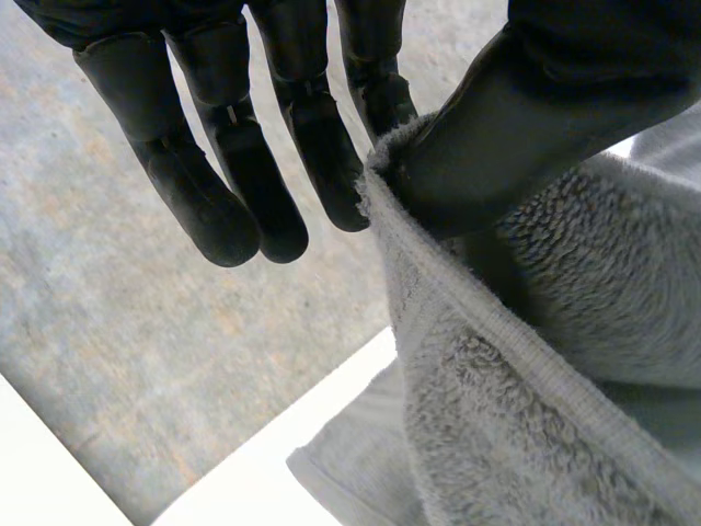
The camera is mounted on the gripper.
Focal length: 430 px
Camera-wise, pixel (278,435) or pixel (335,277), which is closer? -> pixel (278,435)
how far away is pixel (348,372) from pixel (130,151)
No need to be exact. -> ~42 cm
Where along the depth axis is pixel (348,372), counting from the camera? No need to be exact. -> ~56 cm
What's the camera's distance to pixel (229,290)? No need to be exact. -> ~59 cm
Guess how far pixel (130,151) is from the lens. No need to be exact. -> ~58 cm
please estimate depth for pixel (70,209)
No need to be exact. -> ~56 cm
Guess how far pixel (422,86) is from the lens. No need to be exact. -> ~64 cm
